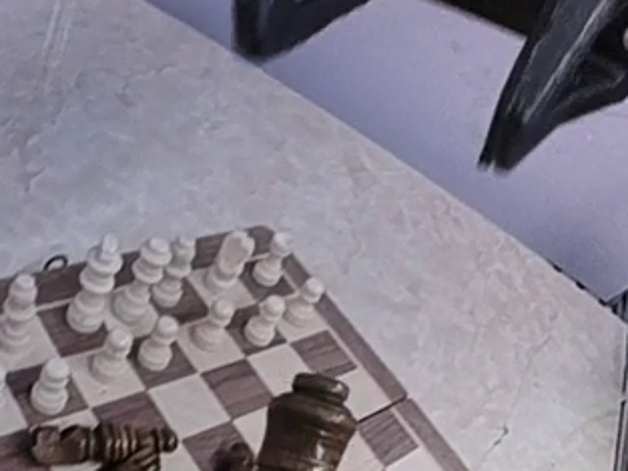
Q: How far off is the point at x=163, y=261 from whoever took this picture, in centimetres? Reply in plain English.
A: From the viewpoint of this photo, the point at x=163, y=261 is 32.8 cm away.
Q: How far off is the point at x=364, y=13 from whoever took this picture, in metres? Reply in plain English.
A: Measured from the camera, the point at x=364, y=13 is 0.711 m away.
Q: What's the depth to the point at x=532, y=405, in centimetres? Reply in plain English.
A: The point at x=532, y=405 lies at roughly 48.1 cm from the camera.
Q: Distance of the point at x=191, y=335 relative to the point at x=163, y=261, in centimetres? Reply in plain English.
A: Taking depth into account, the point at x=163, y=261 and the point at x=191, y=335 are 4.9 cm apart.
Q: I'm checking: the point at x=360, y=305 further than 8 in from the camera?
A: yes
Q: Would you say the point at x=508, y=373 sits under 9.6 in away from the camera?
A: no
